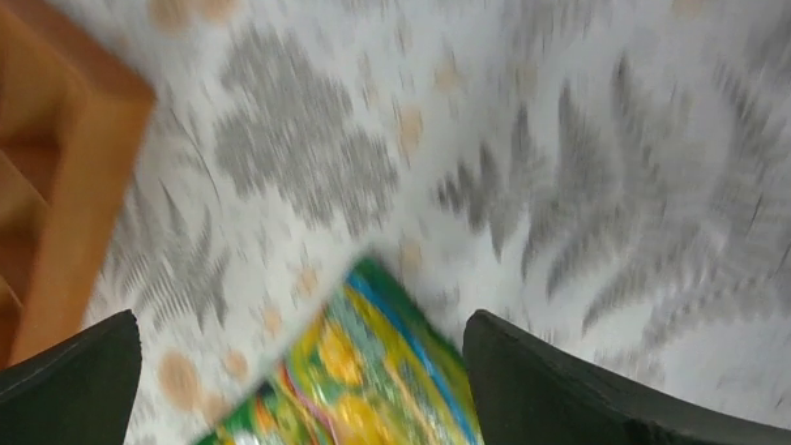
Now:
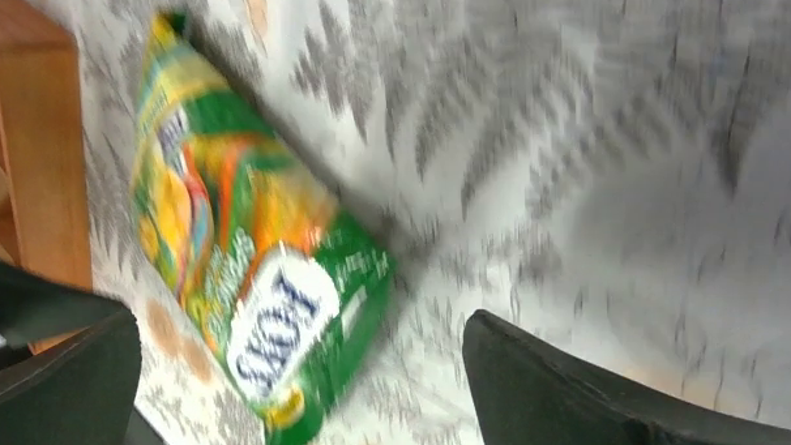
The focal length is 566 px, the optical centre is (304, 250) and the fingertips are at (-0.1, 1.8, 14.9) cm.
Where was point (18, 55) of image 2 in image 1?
[106, 97]
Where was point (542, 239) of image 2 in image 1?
[652, 360]
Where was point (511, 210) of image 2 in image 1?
[628, 335]
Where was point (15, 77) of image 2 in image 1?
[97, 117]
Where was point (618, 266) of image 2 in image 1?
[713, 390]
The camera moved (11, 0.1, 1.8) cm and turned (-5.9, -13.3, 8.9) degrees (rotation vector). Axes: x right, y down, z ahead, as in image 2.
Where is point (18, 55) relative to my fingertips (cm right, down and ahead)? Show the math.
Match in image 1: (106, 97)
Lens distortion: small
Without the rotation = (106, 97) rotated by (5.9, 13.3, -8.9) degrees = (216, 65)
Disparity in x = 216 - 18 = 198 px
Pixels from centre = 216 - 304 = -88 px
Depth = (focal length * move right - pixels from centre * move ahead) / disparity = (566 * 11 - (-88) * 1.8) / 198 = (6226 - (-158.4)) / 198 = 6384.4 / 198 = 32.2 cm
Right of the camera: about -16.4 cm
Down from the camera: about -11.3 cm
From the fingertips = (right, down, depth) - fingertips = (-16.4, -11.3, 32.2) - (-0.1, 1.8, 14.9) = (-16.3, -13.1, 17.3) cm
Between the fingers? no
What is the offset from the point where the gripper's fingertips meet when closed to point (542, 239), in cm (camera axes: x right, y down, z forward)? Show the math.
Match in image 1: (652, 360)
Lens distortion: small
Without the rotation = (652, 360) rotated by (5.9, 13.3, -8.9) degrees = (873, 240)
Disparity in x = 873 - 542 = 331 px
Pixels from centre = 873 - 304 = 569 px
Depth = (focal length * move right - pixels from centre * move ahead) / disparity = (566 * 11 - 569 * 1.8) / 331 = (6226 - 1024.2) / 331 = 5201.8 / 331 = 15.7 cm
Right of the camera = (x - centre x) * depth / focal length = (542 - 304) * 15.7 / 566 = 6.6 cm
Down from the camera = (y - centre y) * depth / focal length = (239 - 250) * 15.7 / 566 = -0.3 cm
From the fingertips = (right, down, depth) - fingertips = (6.6, -0.3, 15.7) - (-0.1, 1.8, 14.9) = (6.7, -2.1, 0.8) cm
Between the fingers? no
